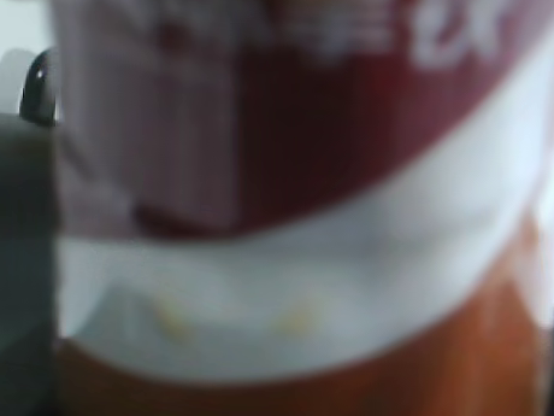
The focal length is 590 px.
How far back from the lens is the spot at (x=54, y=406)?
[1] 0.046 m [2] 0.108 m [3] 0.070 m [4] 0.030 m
3

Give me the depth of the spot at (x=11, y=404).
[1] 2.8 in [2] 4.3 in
1

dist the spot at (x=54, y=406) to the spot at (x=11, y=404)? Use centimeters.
0.5 cm

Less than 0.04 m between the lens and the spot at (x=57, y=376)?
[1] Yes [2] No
2

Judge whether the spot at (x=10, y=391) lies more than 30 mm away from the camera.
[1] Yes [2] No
1

